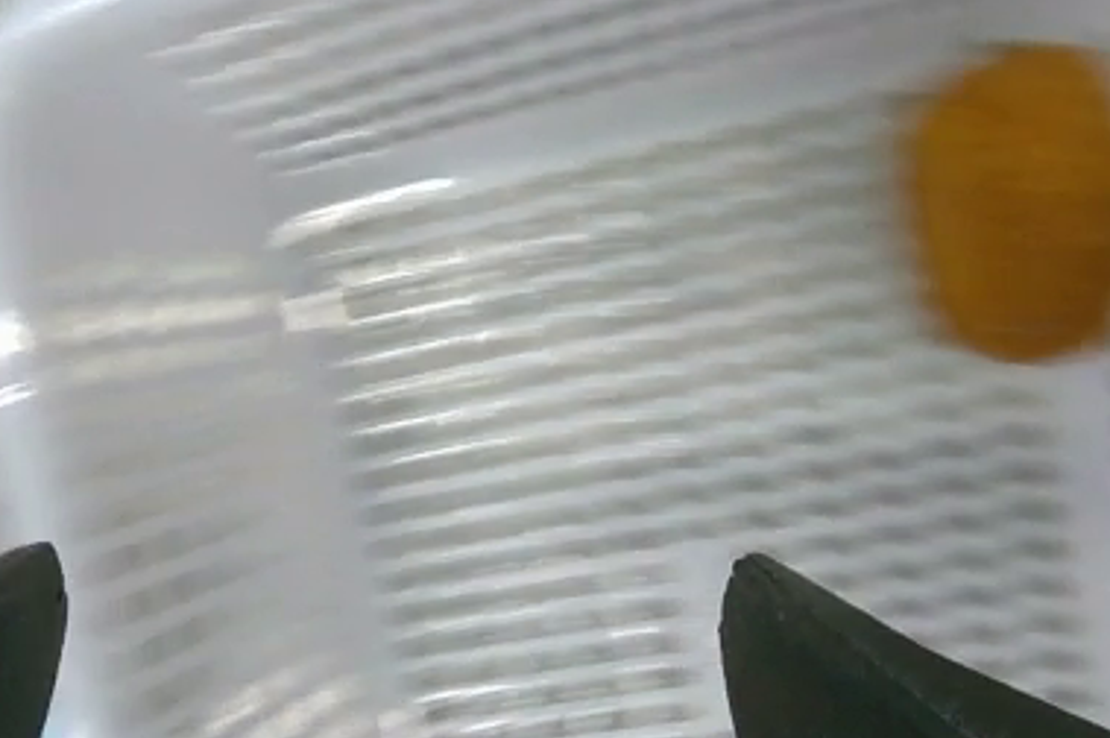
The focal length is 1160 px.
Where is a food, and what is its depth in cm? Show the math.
Position in the image: (1017, 153)
Endpoints: (998, 53), (1055, 355)
Span in pixels = sqrt((1055 - 998)**2 + (355 - 53)**2) = 307 px
Actual span ~ 6.3 cm
Depth = focal length * actual span / span in pixels = 1160 * 6.3 / 307 = 23.8 cm
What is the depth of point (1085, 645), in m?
0.282
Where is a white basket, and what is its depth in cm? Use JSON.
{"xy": [423, 285], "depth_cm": 30.9}
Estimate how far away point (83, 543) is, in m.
0.244
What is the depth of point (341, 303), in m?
0.314
